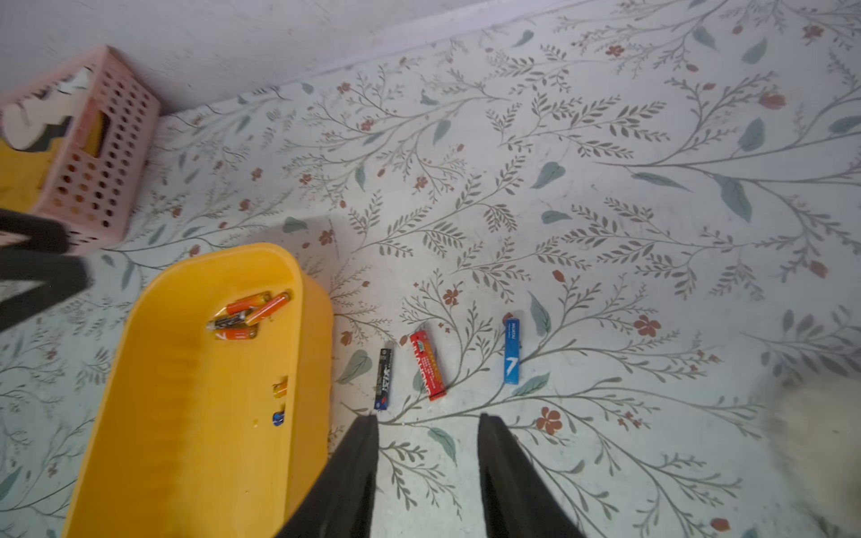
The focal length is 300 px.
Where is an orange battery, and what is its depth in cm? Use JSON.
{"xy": [258, 299], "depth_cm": 28.6}
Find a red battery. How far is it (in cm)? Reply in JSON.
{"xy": [428, 368], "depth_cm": 22.3}
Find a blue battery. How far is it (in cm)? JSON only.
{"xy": [512, 326], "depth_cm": 22.2}
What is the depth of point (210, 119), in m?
0.433
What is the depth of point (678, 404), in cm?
18.8
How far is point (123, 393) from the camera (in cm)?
23.2
